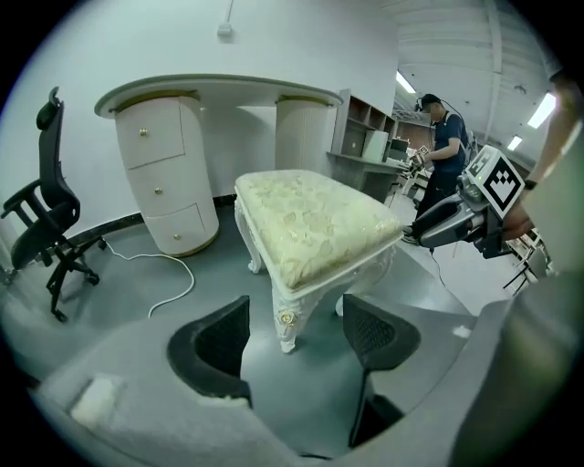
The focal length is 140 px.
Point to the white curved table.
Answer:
(219,92)

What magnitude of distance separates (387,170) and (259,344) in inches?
62.79

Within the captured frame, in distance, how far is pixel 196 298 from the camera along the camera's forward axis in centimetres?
45.8

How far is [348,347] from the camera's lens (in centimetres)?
38.0

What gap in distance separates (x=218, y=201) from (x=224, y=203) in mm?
52

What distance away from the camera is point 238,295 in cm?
50.4

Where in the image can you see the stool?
(310, 228)

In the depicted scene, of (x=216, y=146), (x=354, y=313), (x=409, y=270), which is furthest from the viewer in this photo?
(x=216, y=146)

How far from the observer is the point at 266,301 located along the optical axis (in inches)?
19.67

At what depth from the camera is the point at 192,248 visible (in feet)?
2.032

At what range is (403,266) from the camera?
2.225 ft

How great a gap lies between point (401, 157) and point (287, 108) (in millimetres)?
3638

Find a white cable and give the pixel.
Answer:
[192,280]

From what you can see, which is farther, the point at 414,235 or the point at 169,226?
the point at 414,235

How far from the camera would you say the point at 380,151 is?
1195mm

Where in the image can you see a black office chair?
[46, 219]

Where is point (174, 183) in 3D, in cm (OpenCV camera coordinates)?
(-47.6, -19.1, 43.6)

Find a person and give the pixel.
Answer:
(446, 147)

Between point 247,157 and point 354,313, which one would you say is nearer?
point 354,313

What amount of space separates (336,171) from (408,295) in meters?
1.184

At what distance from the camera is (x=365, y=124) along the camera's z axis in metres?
1.070

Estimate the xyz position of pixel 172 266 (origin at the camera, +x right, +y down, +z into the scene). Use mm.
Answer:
(-607, 180, 552)
